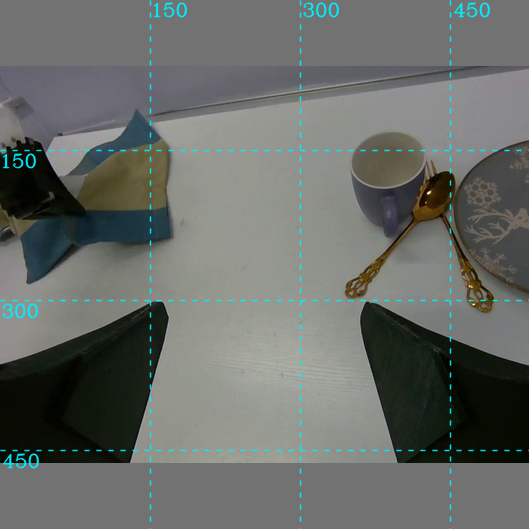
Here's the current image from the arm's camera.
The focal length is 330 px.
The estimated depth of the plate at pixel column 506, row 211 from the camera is 15.0 inches.
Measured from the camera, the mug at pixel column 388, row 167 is 15.7 inches away.
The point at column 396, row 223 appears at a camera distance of 13.6 inches.
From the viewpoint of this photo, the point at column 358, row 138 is 20.1 inches away.
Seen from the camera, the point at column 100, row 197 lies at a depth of 22.3 inches.
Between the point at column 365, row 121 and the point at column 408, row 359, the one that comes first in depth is the point at column 408, row 359.
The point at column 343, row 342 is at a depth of 15.3 inches.
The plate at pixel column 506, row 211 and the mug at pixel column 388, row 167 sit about 5.8 inches from each other.
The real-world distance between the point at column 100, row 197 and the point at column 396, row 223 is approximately 19.1 inches.
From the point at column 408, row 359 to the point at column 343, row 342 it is 11.9 inches.
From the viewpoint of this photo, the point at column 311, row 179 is 19.9 inches away.
